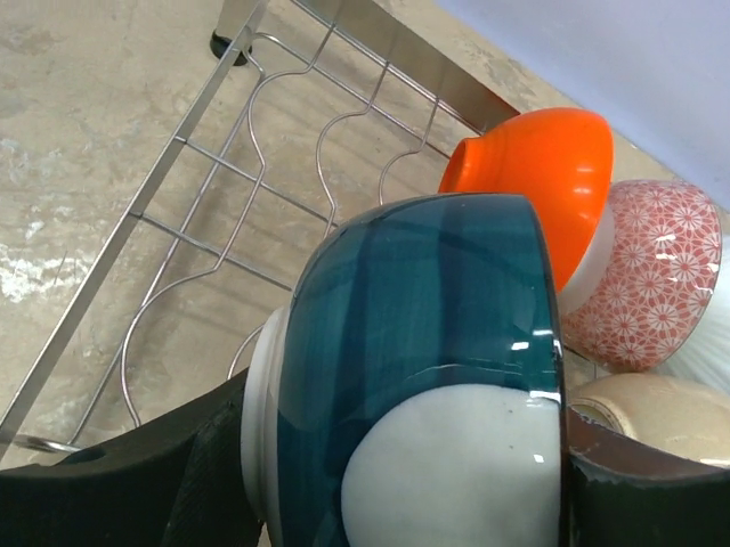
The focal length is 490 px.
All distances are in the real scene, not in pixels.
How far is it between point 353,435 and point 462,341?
24mm

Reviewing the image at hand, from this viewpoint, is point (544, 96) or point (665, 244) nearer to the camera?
point (665, 244)

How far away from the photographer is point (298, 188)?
293 mm

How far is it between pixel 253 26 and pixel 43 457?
0.829ft

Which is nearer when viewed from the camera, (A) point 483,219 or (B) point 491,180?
(A) point 483,219

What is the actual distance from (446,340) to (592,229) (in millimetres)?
145

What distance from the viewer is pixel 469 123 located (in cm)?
31.5

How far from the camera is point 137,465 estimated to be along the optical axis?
0.075 meters

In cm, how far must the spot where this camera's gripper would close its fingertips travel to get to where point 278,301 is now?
12.6

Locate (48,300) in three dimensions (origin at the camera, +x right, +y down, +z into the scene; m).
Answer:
(-0.130, 0.011, 0.214)

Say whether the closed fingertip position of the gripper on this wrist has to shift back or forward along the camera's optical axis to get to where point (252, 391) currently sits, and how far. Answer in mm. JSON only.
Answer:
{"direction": "back", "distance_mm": 44}

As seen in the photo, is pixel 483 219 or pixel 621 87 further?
pixel 621 87

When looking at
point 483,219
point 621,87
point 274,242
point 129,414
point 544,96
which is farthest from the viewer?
point 621,87

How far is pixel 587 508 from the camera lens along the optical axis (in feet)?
0.206

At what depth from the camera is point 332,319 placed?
0.295ft

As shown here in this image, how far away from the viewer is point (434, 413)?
78 millimetres

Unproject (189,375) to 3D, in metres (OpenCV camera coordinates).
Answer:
(-0.079, 0.046, 0.229)

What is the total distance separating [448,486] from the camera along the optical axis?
0.075 m

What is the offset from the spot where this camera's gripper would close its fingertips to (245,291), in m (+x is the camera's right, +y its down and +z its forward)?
(-0.066, -0.017, 0.108)

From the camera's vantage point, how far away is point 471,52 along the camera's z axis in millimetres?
435

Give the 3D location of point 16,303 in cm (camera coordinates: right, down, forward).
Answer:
(-13.9, 1.2, 20.9)

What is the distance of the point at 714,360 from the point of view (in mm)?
251

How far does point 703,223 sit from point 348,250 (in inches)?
8.25

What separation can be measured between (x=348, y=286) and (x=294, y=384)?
0.020 meters

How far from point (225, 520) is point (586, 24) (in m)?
0.519

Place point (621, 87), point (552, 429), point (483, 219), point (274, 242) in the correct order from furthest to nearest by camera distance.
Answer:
point (621, 87), point (274, 242), point (483, 219), point (552, 429)

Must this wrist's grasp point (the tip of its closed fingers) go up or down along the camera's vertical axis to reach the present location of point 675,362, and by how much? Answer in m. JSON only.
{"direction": "down", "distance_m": 0.025}
